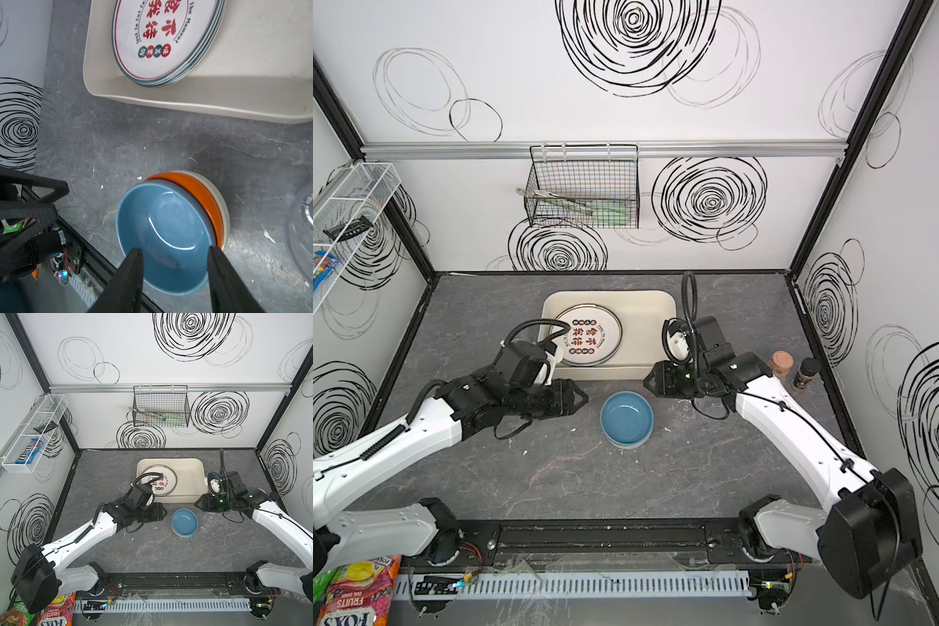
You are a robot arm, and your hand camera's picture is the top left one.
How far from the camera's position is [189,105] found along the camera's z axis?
7.20 inches

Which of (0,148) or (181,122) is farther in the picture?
(0,148)

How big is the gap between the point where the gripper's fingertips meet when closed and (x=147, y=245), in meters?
0.14

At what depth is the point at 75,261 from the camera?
440 millimetres

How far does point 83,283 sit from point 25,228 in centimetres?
34.4

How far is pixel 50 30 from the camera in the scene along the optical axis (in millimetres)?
577

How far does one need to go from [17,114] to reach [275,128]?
2.470 ft

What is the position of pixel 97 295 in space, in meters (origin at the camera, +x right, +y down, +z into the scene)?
(-0.129, 0.289, 0.405)

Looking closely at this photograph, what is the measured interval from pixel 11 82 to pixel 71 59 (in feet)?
0.83

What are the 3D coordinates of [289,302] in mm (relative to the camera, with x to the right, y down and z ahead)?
(154, 158, 187)

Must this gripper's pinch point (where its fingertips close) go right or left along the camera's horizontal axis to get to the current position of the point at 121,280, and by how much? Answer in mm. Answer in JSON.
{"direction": "left", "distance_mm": 22}

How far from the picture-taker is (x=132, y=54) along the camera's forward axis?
30.5 centimetres

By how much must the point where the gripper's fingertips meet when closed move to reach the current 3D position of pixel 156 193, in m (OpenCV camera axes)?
(-0.007, -0.009, 0.112)

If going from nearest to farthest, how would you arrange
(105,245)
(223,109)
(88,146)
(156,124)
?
(223,109), (156,124), (105,245), (88,146)

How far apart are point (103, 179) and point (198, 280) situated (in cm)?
29.1

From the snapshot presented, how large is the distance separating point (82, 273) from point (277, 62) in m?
0.55

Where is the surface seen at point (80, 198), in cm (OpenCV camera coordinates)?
(-18.9, 10.0, 46.2)

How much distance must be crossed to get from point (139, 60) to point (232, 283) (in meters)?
0.31

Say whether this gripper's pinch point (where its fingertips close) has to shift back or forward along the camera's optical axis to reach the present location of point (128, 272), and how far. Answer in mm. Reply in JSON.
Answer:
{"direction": "back", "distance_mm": 19}

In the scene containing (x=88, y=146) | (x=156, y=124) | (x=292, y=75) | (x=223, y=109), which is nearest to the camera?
(x=223, y=109)

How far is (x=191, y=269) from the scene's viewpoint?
187mm

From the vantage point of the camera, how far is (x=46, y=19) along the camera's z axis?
0.62 metres

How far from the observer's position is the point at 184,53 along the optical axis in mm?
235

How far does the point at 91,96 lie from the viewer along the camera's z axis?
43.8 centimetres

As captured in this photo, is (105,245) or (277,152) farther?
(105,245)

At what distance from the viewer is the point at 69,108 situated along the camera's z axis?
0.50 metres

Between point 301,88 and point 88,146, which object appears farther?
point 88,146
